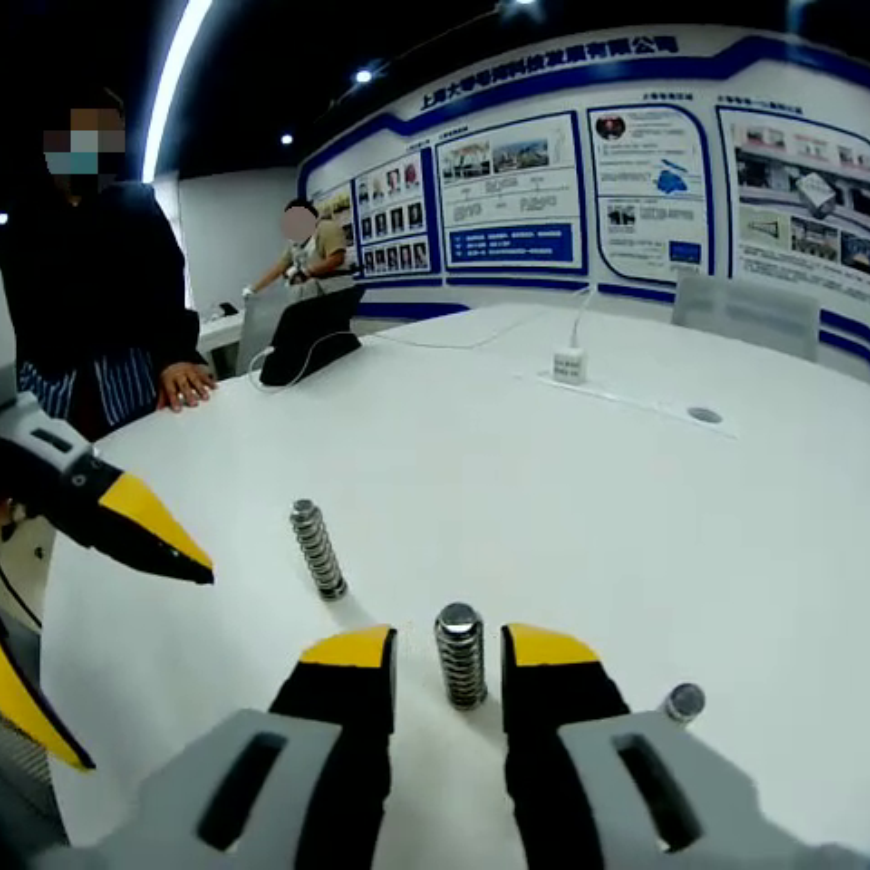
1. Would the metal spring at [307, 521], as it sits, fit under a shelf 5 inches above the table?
yes
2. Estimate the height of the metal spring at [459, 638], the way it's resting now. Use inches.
about 2.3 inches
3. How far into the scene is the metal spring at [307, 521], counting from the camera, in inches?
about 6.4 inches
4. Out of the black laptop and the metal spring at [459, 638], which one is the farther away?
the black laptop
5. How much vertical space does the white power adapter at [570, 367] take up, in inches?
about 1.6 inches
